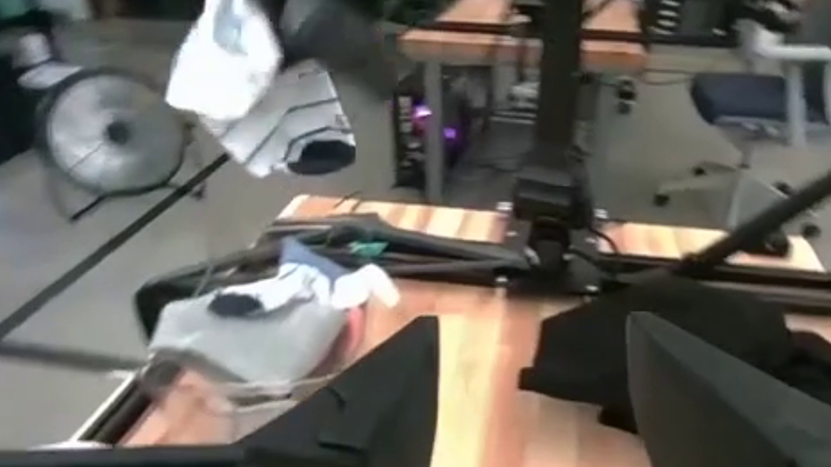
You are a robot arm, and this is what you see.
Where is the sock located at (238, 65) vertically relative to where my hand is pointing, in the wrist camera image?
0.040 m up
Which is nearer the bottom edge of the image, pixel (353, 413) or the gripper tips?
Pixel (353, 413)
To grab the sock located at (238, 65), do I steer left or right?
Left
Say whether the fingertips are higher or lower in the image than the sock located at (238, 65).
Lower
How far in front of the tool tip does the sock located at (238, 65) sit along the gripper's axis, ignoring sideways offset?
0.209 m
